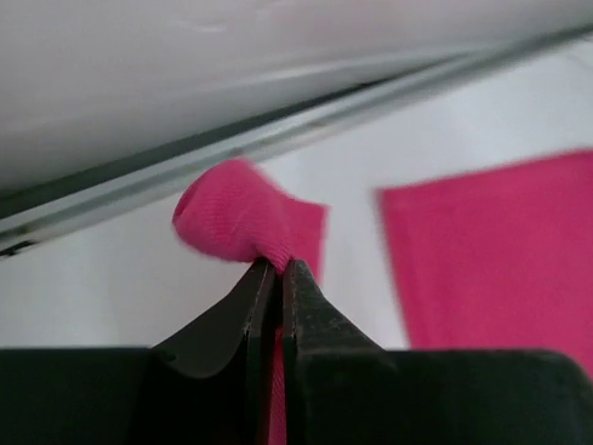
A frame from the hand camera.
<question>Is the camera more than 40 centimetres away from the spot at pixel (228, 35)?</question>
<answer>No</answer>
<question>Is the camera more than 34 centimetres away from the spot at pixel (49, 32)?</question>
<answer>No</answer>
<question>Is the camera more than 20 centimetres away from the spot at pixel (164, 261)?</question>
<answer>Yes</answer>
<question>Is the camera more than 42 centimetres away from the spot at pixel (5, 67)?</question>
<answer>No</answer>
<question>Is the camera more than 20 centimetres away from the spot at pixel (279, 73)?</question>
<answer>Yes</answer>
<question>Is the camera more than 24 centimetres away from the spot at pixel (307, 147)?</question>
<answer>Yes</answer>
